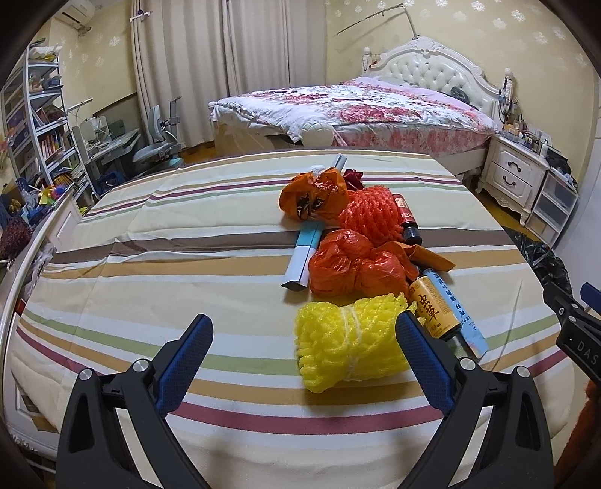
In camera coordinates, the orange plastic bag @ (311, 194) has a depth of 22 cm.
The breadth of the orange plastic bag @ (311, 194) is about 5 cm.
